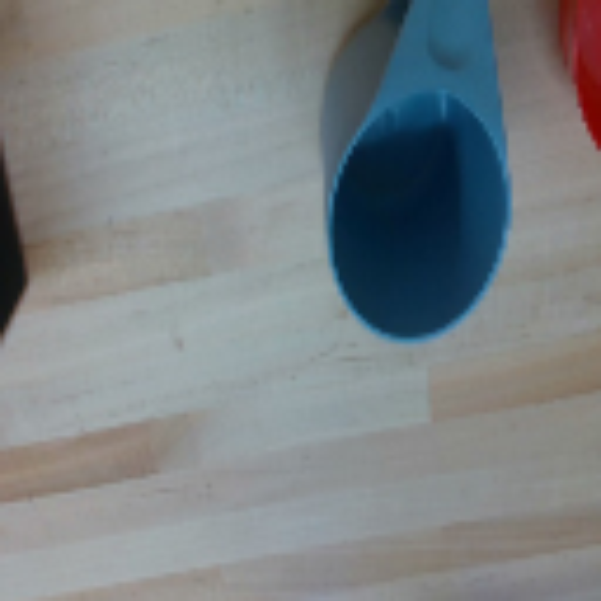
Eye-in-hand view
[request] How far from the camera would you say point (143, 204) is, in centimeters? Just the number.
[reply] 35.8
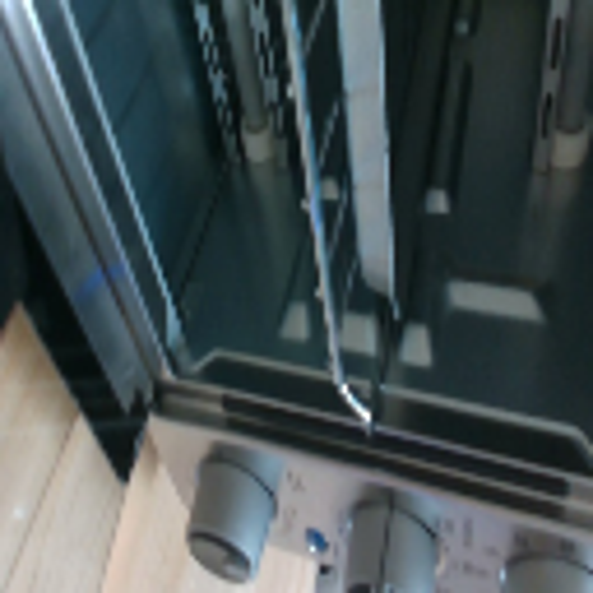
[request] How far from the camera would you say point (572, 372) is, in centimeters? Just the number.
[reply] 18.8
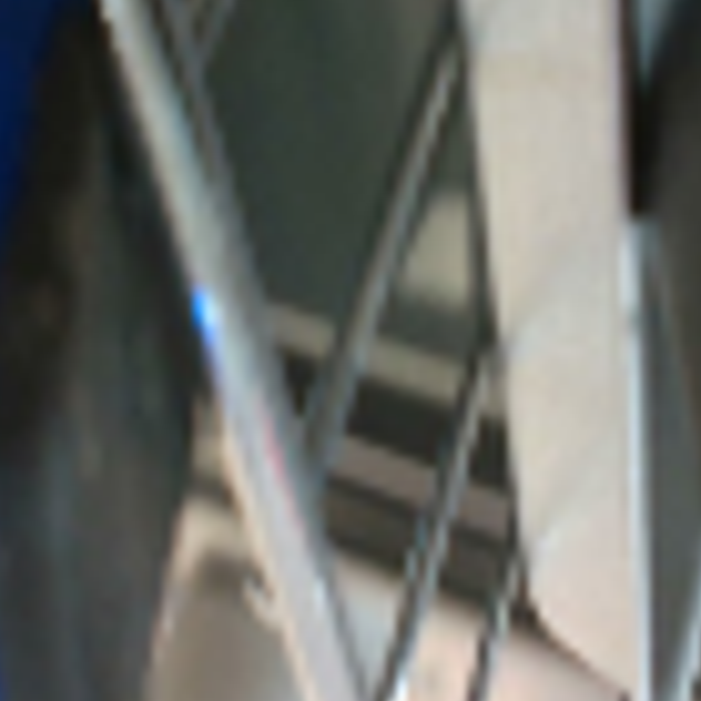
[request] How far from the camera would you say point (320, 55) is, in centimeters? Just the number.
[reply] 18.1
